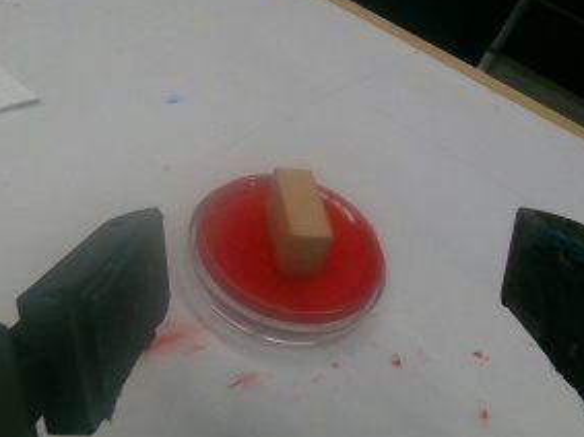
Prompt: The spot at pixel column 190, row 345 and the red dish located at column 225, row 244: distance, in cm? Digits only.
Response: 3.8

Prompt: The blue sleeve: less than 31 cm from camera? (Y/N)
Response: No blue sleeve in view

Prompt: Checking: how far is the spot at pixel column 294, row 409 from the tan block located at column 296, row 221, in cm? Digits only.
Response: 6.1

